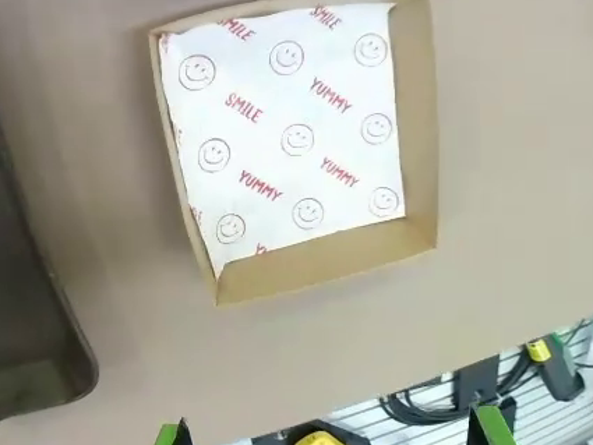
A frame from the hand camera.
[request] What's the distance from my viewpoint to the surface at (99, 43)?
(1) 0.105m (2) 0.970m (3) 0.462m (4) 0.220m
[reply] (4) 0.220m
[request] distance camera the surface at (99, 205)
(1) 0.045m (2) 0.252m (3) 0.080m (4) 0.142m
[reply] (2) 0.252m
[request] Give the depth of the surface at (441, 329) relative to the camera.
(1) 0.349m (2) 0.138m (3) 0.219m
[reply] (1) 0.349m
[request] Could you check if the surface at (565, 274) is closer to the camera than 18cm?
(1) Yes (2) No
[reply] (2) No
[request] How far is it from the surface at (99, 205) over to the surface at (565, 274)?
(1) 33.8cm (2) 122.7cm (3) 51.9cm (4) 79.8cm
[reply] (1) 33.8cm
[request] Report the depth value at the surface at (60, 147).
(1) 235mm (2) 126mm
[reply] (1) 235mm
